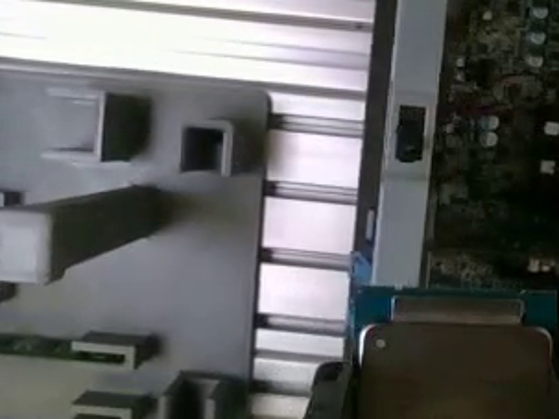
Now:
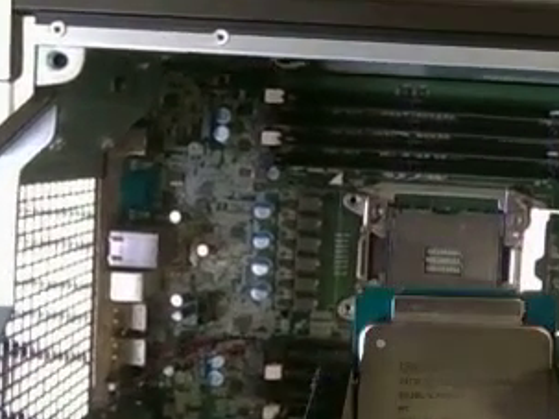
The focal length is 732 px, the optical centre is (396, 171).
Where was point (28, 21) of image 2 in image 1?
out of view
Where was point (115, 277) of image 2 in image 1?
hidden
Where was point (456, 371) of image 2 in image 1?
moved
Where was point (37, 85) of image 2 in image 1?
out of view
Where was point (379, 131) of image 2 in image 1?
out of view
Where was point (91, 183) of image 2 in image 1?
out of view
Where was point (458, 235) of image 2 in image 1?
out of view
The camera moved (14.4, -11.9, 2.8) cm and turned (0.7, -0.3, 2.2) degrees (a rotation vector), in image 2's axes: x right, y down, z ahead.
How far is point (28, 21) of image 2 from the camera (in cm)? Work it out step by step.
Match in image 1: out of view, so can't triangulate
Estimated depth ≈ 22.2 cm
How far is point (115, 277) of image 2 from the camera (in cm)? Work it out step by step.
Match in image 1: hidden, so can't triangulate
Estimated depth ≈ 34.3 cm
